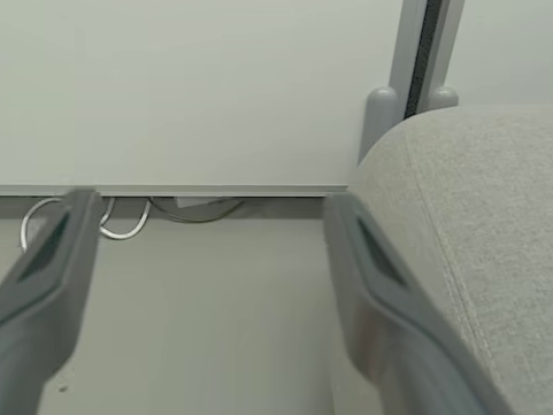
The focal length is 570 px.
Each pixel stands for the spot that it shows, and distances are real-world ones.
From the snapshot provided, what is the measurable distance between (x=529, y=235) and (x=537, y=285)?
0.136ft

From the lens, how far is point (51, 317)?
0.255 feet

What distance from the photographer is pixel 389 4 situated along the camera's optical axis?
684 mm

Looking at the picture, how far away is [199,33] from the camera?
2.254 ft

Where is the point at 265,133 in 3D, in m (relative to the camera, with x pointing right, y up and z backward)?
(-0.018, 0.103, -0.783)

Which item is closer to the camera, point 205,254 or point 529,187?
point 529,187

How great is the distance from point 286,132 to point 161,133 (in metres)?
0.17

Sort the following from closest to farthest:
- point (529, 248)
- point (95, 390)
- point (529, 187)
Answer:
point (529, 248) → point (529, 187) → point (95, 390)

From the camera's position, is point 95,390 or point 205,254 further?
point 205,254

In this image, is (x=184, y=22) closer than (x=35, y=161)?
Yes

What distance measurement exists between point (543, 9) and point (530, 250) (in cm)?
49.4

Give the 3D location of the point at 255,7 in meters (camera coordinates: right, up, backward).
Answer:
(-0.026, 0.244, -0.673)

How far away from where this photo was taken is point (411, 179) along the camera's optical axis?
422mm

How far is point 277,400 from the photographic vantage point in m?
0.64

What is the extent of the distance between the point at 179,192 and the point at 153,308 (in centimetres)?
18.4

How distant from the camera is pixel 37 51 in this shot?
68.2 cm

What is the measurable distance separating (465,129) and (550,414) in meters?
0.25

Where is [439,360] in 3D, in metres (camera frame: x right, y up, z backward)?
(0.020, -0.019, -0.074)

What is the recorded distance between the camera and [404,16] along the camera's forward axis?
69.5 centimetres

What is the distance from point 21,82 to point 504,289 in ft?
2.10

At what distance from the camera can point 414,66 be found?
74.4cm

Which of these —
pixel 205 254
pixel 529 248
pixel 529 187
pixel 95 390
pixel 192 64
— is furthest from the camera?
pixel 205 254

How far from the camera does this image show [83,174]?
80.0cm
